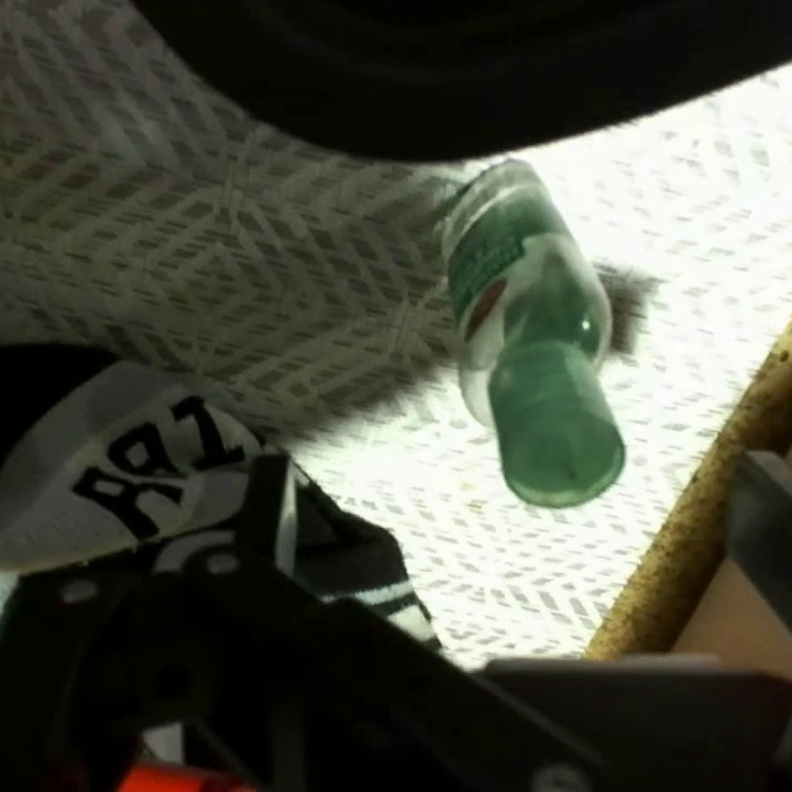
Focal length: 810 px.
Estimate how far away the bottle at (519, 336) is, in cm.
17.1
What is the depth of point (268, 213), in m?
0.242
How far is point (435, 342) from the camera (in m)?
0.266
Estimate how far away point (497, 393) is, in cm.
16.0
